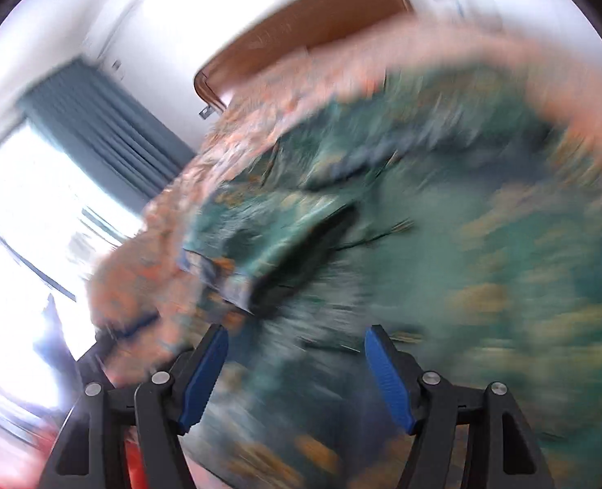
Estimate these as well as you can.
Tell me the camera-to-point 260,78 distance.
1.366 metres or so.
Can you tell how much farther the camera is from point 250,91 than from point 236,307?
By about 1.110 metres.
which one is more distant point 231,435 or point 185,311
Point 185,311 is further.
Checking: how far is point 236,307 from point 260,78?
approx 1.606 metres
